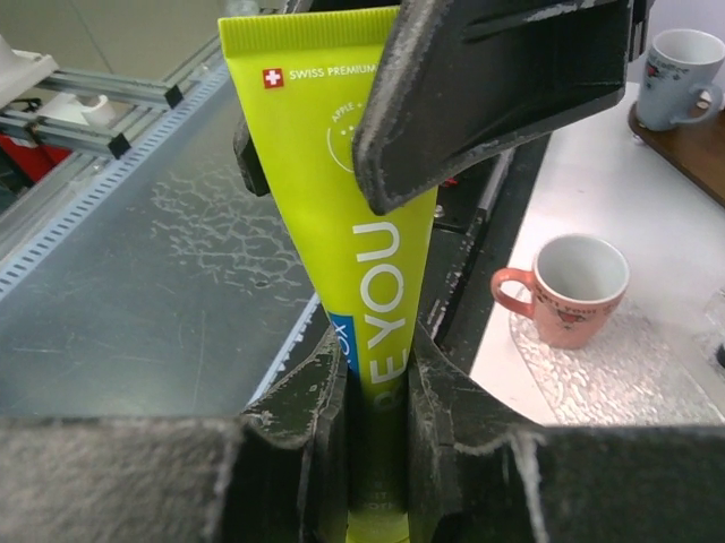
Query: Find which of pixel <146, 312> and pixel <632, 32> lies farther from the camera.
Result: pixel <146, 312>
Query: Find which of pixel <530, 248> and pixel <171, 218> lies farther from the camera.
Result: pixel <171, 218>
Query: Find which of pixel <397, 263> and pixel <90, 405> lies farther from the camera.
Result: pixel <90, 405>
